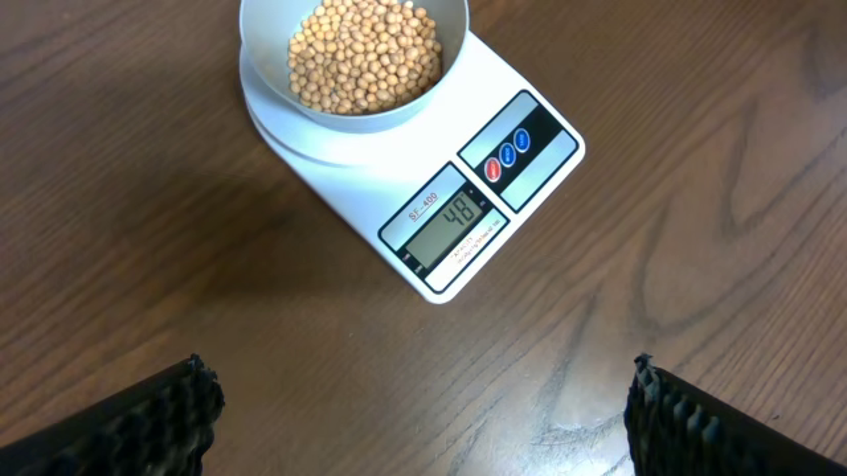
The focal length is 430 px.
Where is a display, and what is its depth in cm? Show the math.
Location: (459, 213)
Edge pixels: (415, 258), (472, 201)
Apparent size = √((472 − 415)² + (258 − 201)²) = 81 px
Physical size ≈ 5.1 cm
Distance = focal length × physical size / apparent size = 430 × 5.1 / 81 = 27.1 cm
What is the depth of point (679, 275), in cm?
29.2
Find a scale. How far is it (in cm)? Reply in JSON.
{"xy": [437, 184], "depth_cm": 27.2}
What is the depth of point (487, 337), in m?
0.276
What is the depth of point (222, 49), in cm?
30.6
